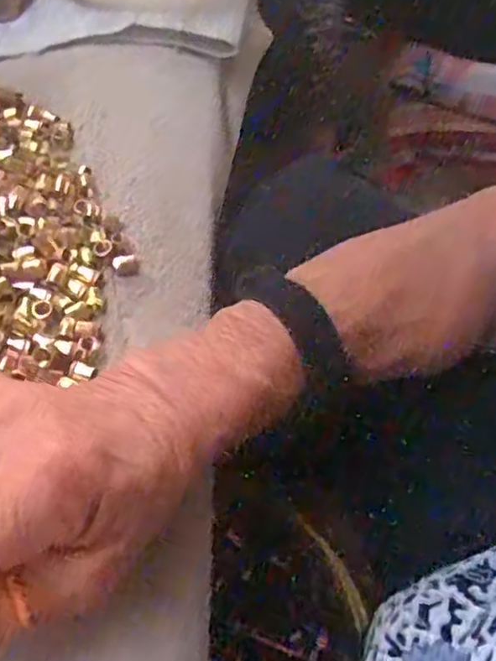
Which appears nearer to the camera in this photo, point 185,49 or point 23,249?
point 23,249

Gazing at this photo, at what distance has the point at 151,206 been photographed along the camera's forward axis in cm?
36.1

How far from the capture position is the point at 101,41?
0.411 m

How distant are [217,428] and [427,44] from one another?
0.730m

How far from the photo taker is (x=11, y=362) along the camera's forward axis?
28.6 cm

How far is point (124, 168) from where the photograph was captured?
0.373 metres

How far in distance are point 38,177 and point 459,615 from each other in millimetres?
304

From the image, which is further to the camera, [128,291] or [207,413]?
[128,291]

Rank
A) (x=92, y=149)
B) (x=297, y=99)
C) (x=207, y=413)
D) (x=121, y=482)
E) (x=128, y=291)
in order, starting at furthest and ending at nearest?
(x=297, y=99), (x=92, y=149), (x=128, y=291), (x=207, y=413), (x=121, y=482)

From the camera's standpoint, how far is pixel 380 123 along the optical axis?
909 millimetres

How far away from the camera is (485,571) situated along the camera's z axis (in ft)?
1.098

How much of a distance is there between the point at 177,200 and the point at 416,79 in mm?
599

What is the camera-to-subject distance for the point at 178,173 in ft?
1.264

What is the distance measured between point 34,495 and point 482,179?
931mm

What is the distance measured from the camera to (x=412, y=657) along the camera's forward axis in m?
0.312

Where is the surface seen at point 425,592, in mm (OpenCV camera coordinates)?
(84, 126, 330)

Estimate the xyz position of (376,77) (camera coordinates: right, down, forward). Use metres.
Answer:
(0.170, -0.337, 0.848)

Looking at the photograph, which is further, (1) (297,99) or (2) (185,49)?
(1) (297,99)

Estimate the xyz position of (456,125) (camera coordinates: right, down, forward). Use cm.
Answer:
(28.8, -28.5, 89.7)

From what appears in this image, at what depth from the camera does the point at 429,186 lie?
0.991m

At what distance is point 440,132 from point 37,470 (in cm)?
87.3

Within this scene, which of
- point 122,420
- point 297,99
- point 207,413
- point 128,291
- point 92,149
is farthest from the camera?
point 297,99
